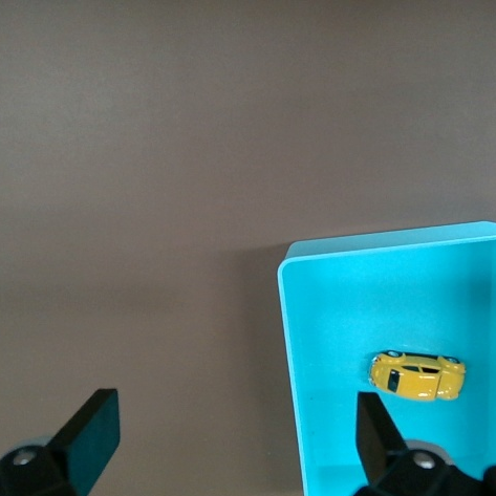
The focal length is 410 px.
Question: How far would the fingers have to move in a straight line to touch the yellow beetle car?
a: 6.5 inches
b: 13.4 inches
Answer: b

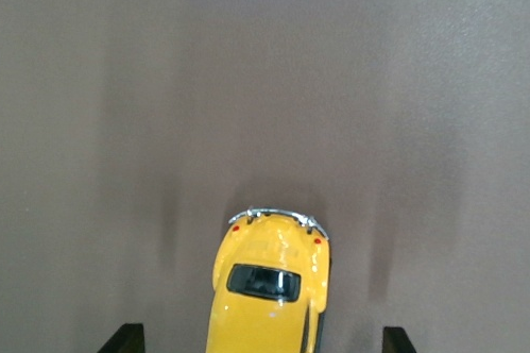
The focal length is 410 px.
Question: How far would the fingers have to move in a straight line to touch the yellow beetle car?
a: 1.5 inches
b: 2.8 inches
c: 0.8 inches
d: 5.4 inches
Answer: a

